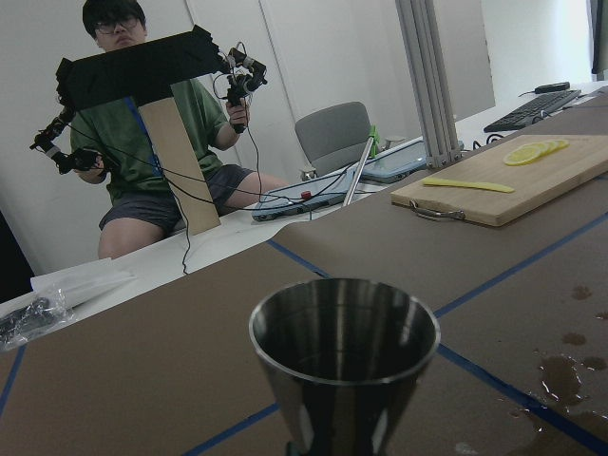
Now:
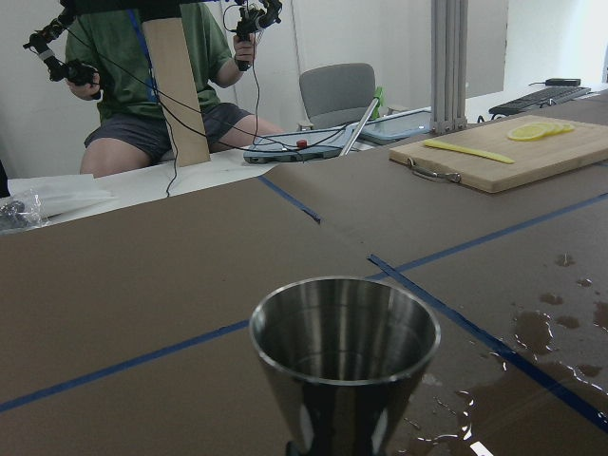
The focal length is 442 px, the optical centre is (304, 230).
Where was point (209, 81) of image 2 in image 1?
[209, 146]
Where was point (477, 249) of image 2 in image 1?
[491, 292]
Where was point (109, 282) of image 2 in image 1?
[137, 379]
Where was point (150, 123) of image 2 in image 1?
[158, 196]
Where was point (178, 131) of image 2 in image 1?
[185, 202]
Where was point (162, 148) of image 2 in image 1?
[174, 218]
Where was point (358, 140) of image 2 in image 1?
[361, 181]
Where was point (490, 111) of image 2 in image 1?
[485, 131]
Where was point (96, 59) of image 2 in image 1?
[100, 147]
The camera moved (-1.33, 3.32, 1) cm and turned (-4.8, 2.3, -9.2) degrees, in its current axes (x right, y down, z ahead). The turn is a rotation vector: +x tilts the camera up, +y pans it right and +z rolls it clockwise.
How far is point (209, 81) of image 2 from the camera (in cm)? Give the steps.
Same point in image 1: (209, 146)
Lens distortion: small
Without the rotation = (209, 146) rotated by (4.8, -2.3, 9.2) degrees = (206, 90)
Shift in y = 90 − 81 = 9 px, too small to triangulate
Estimated depth ≈ 168.6 cm
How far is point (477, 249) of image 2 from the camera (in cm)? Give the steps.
Same point in image 1: (491, 292)
Lens distortion: small
Without the rotation = (491, 292) rotated by (4.8, -2.3, 9.2) degrees = (460, 281)
Shift in y = 281 − 249 = 32 px
Pixels from centre = 281 − 230 = 51 px
Depth = (focal length × move down − pixels from centre × move ahead) ÷ shift = (442 × 3.32 − 51 × 1) ÷ 32 = (1467.44 − 51) ÷ 32 = 1416.44 ÷ 32 = 44.3 cm
